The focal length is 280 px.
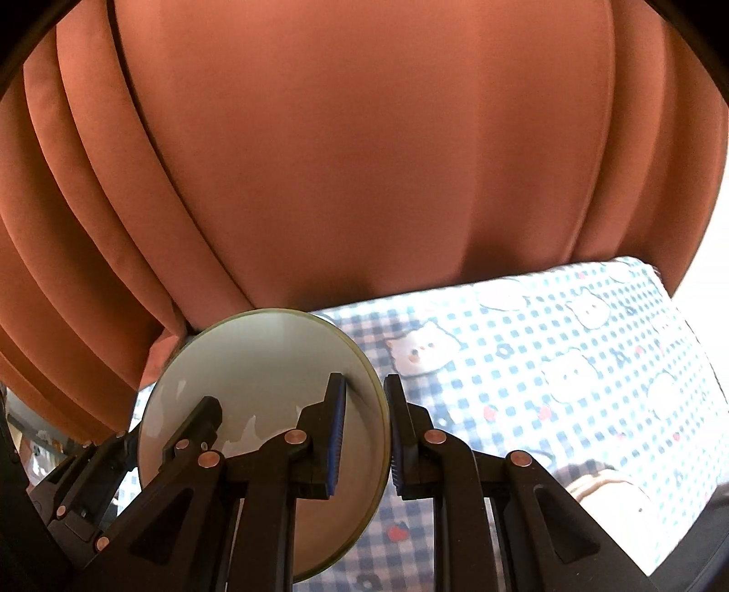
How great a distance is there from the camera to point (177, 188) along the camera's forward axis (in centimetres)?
25.8

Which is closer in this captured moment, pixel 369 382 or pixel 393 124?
pixel 369 382

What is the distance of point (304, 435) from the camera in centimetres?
7.8

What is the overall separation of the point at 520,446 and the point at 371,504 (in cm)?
28.7

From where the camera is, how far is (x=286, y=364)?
0.139 m

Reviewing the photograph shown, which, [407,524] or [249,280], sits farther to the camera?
[249,280]

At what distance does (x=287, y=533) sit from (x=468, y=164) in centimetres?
38.2

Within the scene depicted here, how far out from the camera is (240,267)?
0.372 m

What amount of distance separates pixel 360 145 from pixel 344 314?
26.1cm

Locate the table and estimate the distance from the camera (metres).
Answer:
(569, 364), 0.330 metres

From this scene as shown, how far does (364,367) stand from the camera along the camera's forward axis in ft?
0.349

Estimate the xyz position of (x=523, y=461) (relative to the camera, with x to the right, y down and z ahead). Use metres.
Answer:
(0.047, 0.044, 0.064)

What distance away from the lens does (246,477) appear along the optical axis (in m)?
0.065

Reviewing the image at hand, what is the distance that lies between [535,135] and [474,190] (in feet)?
0.411

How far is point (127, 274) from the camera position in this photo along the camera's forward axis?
279 mm

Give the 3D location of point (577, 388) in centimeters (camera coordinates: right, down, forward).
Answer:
(30.6, 10.8, 30.1)

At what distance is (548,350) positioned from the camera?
35.3cm

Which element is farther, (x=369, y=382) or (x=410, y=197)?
(x=410, y=197)
